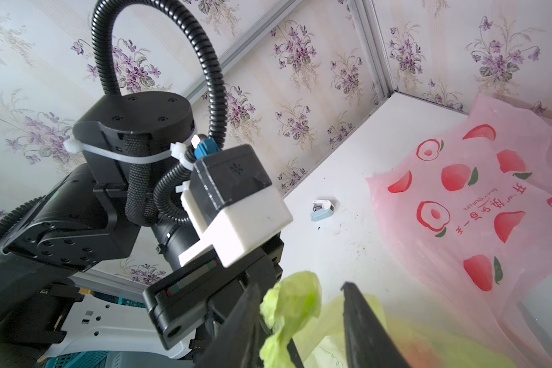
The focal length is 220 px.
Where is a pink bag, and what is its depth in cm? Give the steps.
Position in the image: (493, 207)
Endpoints: (447, 304), (531, 112)
Size in pixels = √((531 − 447)² + (304 − 112)²) = 210 px
Physical size ≈ 37.1 cm
Distance from the camera = focal length × physical size ÷ size in pixels = 220 × 37.1 ÷ 210 = 38.9 cm
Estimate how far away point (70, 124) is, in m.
0.47
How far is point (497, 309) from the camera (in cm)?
33.7
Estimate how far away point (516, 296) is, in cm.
33.5
